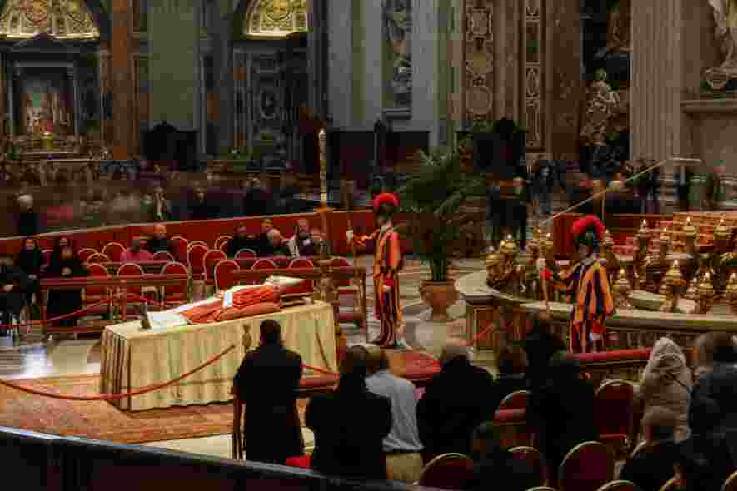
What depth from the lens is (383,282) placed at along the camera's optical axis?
14579 mm

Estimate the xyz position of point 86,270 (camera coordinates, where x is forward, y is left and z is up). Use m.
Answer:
(16.25, 3.49, -0.31)

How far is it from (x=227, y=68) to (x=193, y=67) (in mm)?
1375

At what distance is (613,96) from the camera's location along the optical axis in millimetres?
31033

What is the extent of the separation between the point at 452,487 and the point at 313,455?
2.71 ft

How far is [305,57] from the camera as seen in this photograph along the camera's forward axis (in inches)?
1645

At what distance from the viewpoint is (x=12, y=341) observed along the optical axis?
1568 centimetres

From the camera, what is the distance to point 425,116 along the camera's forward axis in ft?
108

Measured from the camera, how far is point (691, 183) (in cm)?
2314

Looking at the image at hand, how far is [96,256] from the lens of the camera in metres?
18.0

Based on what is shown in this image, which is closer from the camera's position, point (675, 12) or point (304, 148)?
point (675, 12)

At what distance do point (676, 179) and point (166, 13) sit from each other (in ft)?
69.9

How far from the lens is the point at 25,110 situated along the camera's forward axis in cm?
4158

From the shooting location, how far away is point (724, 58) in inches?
917

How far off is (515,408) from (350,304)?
8.81 meters

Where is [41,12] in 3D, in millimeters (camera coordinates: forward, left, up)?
(41427, 10350, 7387)

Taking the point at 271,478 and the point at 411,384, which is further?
the point at 411,384

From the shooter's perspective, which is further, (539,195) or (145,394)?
(539,195)

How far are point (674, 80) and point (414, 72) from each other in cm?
1055

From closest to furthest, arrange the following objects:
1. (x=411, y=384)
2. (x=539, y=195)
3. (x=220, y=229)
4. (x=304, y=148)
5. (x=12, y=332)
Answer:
1. (x=411, y=384)
2. (x=12, y=332)
3. (x=220, y=229)
4. (x=539, y=195)
5. (x=304, y=148)

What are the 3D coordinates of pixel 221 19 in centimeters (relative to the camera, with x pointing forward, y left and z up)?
(4171, 469, 719)

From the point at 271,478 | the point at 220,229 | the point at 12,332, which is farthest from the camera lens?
the point at 220,229

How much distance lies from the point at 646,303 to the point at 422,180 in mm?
4360
